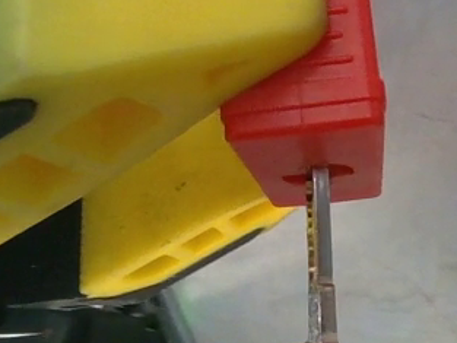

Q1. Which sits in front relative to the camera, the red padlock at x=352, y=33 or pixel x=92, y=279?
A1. The red padlock at x=352, y=33.

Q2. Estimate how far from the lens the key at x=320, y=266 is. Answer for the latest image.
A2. The key at x=320, y=266 sits about 7.9 centimeters away.

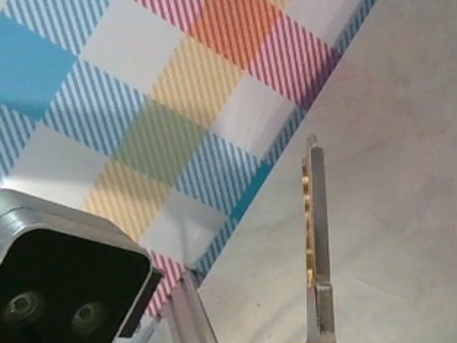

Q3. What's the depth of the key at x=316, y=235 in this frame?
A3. Approximately 8.1 centimeters.

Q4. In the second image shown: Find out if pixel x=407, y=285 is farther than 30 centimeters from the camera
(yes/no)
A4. yes

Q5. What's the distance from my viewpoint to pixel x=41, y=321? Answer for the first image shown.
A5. Roughly 13.1 centimeters from the viewpoint.

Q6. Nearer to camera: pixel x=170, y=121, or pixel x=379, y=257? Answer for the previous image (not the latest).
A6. The closer one is pixel x=170, y=121.

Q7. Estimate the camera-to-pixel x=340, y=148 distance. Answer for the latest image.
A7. 58.6 centimeters or so.

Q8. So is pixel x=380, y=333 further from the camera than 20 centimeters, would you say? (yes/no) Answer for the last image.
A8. yes

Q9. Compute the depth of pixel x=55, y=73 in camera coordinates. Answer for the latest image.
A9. It's 67.5 centimeters away.

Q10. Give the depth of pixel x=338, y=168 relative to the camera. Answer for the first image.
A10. 8.3 centimeters from the camera.

